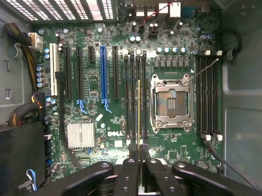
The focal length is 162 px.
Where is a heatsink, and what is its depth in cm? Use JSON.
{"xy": [80, 135], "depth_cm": 27.6}
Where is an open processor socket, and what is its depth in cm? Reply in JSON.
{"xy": [170, 102], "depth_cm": 28.2}
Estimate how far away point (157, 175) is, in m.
0.09
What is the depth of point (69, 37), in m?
0.28
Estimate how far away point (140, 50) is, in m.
0.26
